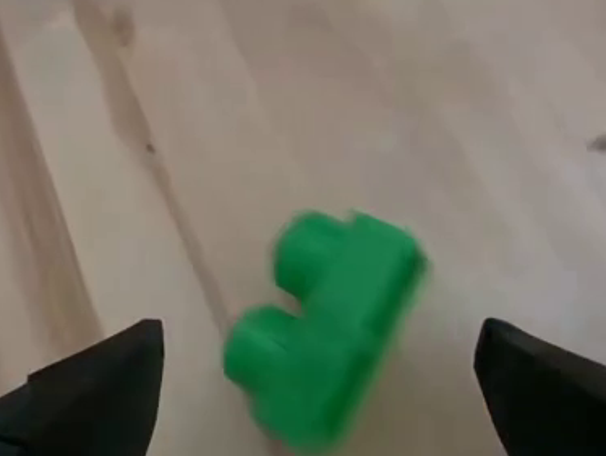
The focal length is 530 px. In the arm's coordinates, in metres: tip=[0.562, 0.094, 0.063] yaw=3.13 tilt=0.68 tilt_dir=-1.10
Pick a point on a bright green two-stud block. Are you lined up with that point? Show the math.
Bright green two-stud block: at (328, 326)
Spot straight below the gripper: (350, 341)
Gap right in the picture ≈ -0.006 m
Gap up in the picture ≈ 0.004 m
Picture right, in the arm's axes = (cos(yaw), sin(yaw)) = (cos(3.13), sin(3.13)) = (-1.000, 0.012)
Picture up, in the arm's axes = (-sin(yaw), cos(yaw)) = (-0.012, -1.000)
Move = gap right · picture right + gap up · picture up = -0.006 · (-1.000, 0.012) + 0.004 · (-0.012, -1.000) = (0.006, -0.004) m
New position = tip + move = (0.562, 0.094) + (0.006, -0.004) = (0.568, 0.090) m
Distance to move = √(0.006² + (-0.004)²) = 0.007 m
Lined up (within 0.02 m)? 0.007 < 0.02, so yes
